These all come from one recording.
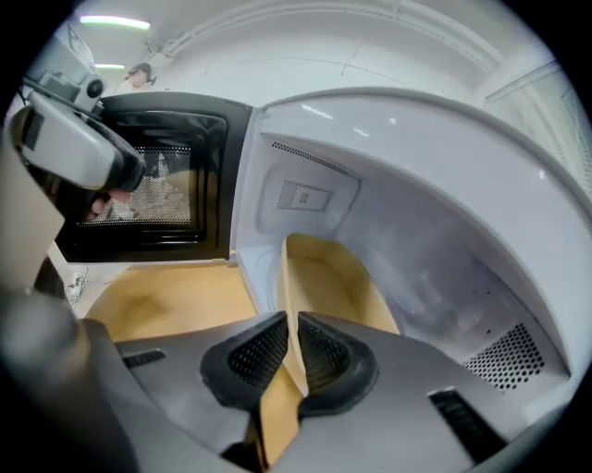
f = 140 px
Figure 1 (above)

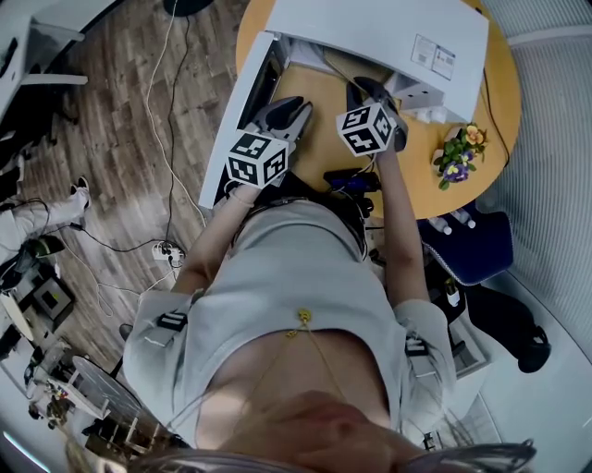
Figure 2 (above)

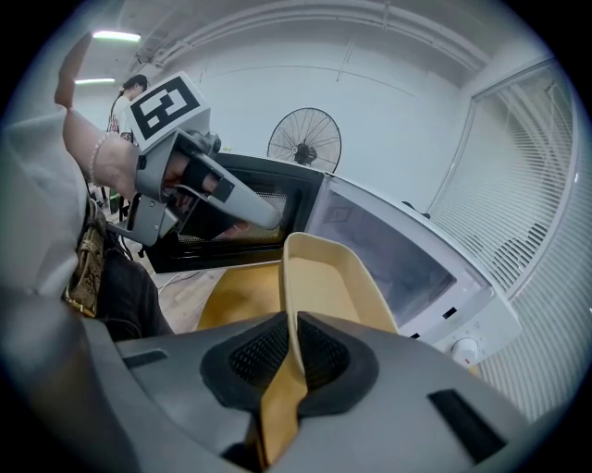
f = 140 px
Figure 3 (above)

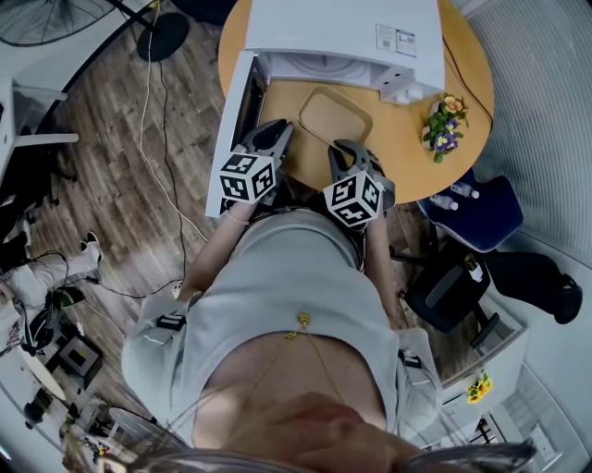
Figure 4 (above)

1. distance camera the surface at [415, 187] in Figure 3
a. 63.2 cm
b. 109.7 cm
b. 109.7 cm
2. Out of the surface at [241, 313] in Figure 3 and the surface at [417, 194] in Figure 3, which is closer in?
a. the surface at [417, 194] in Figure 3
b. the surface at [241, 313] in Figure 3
b. the surface at [241, 313] in Figure 3
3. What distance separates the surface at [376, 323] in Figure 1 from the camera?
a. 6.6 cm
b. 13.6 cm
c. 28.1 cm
b. 13.6 cm
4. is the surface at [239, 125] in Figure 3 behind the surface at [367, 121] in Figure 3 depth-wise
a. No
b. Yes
b. Yes
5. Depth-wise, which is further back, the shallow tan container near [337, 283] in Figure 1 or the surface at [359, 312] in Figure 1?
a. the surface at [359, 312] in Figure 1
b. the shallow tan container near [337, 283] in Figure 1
b. the shallow tan container near [337, 283] in Figure 1
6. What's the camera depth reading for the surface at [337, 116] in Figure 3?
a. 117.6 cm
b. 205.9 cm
a. 117.6 cm
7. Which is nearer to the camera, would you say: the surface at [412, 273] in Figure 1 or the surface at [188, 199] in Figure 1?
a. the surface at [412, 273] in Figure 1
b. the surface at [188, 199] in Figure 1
b. the surface at [188, 199] in Figure 1
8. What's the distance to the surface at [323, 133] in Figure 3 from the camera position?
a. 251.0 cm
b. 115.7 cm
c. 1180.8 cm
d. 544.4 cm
b. 115.7 cm
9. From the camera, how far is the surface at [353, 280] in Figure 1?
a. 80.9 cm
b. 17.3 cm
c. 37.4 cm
b. 17.3 cm
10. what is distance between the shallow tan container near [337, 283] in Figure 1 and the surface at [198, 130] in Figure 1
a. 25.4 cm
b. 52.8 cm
a. 25.4 cm
